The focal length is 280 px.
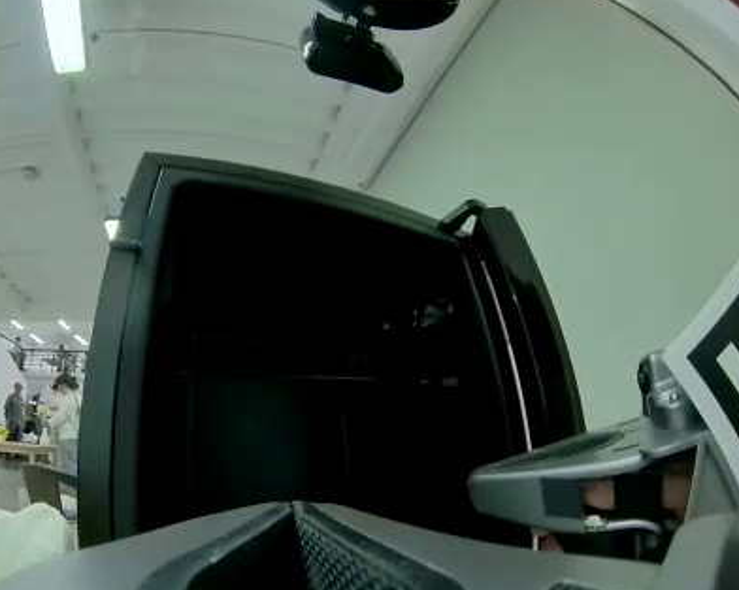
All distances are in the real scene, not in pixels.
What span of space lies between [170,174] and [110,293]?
132 mm

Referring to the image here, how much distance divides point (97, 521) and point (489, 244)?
1.481ft

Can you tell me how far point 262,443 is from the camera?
1.375 ft

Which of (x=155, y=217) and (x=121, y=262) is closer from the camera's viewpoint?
(x=121, y=262)

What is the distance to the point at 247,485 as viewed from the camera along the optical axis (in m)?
0.370

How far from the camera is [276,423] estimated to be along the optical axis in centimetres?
45.1

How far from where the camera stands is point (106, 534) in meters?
0.077

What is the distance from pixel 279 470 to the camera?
0.411 meters

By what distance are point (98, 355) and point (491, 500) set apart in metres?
0.267

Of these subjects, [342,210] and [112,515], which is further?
[342,210]

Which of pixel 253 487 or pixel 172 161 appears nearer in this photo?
pixel 172 161

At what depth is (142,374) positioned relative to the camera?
0.136 m

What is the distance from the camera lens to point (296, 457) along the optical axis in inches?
17.22

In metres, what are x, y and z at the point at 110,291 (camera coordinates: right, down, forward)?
(-0.174, -0.013, 0.146)

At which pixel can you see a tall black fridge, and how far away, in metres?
(310,366), 0.528 metres

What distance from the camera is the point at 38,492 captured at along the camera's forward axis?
84.5 cm

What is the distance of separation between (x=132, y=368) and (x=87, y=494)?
86 mm

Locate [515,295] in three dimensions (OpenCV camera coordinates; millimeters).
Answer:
(160, -5, 316)
